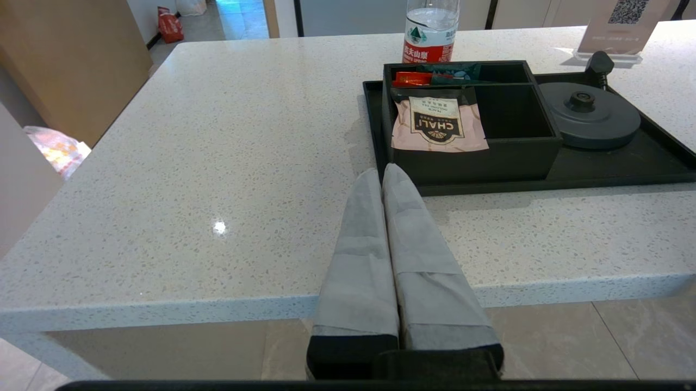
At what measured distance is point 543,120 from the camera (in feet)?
1.164

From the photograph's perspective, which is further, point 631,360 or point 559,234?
point 631,360

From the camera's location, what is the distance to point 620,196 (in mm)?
372

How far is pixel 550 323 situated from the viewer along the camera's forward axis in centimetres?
112.0

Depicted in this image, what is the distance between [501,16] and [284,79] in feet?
5.438

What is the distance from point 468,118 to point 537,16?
188.7 cm

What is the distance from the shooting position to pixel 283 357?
1061 mm

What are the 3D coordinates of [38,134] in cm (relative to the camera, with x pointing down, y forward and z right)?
(-24.6, 137.1, -122.2)

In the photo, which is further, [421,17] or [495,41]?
[495,41]

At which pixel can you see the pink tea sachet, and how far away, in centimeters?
(439, 125), 34.0 centimeters

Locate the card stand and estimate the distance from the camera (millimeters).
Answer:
(626, 21), 581 millimeters

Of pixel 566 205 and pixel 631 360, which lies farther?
pixel 631 360

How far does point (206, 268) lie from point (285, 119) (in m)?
0.243

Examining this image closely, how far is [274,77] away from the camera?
1.867ft

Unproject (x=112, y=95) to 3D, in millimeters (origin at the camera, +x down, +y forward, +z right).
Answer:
(-537, 1860, -1263)

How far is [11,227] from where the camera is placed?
1154 mm

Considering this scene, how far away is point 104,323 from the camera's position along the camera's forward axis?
0.310m

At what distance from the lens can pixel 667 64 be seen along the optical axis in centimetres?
58.9

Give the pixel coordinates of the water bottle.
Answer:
(429, 32)

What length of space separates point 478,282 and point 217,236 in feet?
0.798
